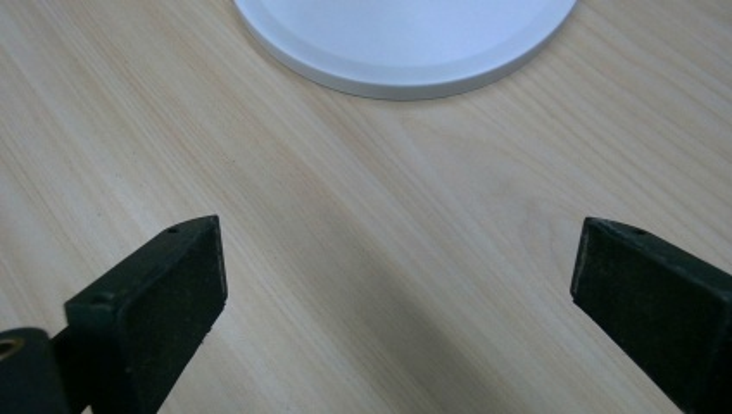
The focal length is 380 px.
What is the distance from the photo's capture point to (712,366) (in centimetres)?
6.2

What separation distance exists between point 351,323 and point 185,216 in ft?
0.308

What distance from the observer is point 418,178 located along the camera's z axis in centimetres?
18.2

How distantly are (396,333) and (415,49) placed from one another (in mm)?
137

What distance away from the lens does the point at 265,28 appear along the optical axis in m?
0.195

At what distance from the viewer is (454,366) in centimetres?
15.8

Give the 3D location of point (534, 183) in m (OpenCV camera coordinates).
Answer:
(0.082, -0.012, 0.179)

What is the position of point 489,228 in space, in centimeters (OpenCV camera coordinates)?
(5.8, 1.0, 17.4)

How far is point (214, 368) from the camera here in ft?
0.525

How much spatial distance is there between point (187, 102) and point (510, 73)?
0.170 m

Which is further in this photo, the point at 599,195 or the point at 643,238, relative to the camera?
the point at 599,195

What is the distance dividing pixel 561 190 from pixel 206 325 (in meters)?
0.165

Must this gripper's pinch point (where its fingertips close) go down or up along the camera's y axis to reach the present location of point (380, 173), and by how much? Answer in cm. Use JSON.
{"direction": "up", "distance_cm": 2.5}

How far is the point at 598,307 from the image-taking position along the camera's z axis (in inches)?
3.43

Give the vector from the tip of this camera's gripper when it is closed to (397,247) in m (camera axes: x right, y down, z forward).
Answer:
(0.006, 0.010, 0.061)

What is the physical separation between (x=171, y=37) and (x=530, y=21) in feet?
0.634

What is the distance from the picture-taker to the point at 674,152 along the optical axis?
182 millimetres

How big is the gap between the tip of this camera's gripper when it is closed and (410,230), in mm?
64

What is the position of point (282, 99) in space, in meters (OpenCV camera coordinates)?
(-0.043, -0.057, 0.195)

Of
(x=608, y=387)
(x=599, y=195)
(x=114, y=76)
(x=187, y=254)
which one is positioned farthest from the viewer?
(x=114, y=76)

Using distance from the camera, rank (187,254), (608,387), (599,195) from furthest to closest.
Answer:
(599,195) → (608,387) → (187,254)

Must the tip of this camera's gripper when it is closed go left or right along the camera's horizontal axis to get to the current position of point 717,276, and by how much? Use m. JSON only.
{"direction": "right", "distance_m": 0.052}

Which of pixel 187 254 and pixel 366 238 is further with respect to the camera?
pixel 366 238

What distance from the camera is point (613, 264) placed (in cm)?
8.1

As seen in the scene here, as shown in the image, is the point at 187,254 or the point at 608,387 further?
the point at 608,387

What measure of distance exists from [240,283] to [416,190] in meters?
0.092

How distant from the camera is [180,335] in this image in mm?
71
